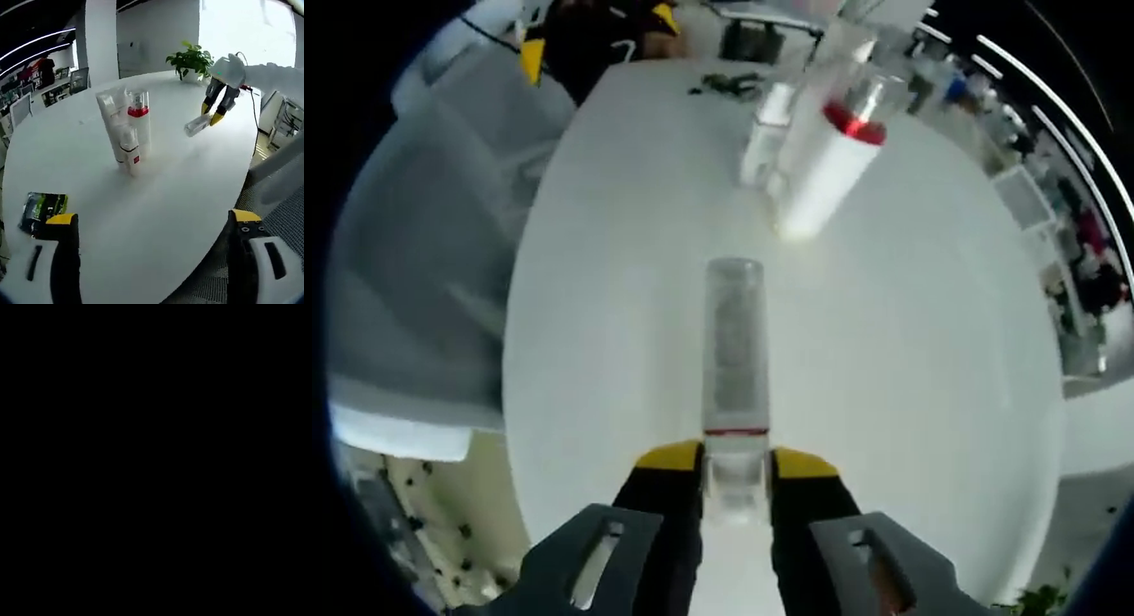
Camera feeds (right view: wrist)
<question>What's the distance from my viewpoint to the small bottle at (734, 372), in m? Reply in plain English.</question>
<answer>The range from the camera to the small bottle at (734, 372) is 0.108 m.</answer>
<question>Does a 0.011 m opening suffice to grasp the small bottle at (734, 372) across its width? Yes or no?</question>
<answer>no</answer>
